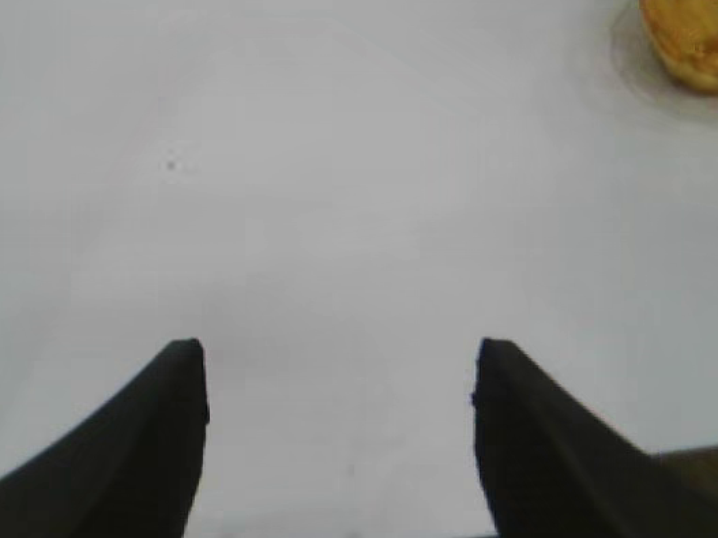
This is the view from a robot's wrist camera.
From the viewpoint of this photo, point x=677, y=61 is 390 millimeters away.
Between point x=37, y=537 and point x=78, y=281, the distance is 345 millimeters.
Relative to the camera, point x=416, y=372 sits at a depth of 361 millimeters.
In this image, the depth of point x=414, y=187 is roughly 410 millimeters.
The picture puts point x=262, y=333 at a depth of 373 millimeters.
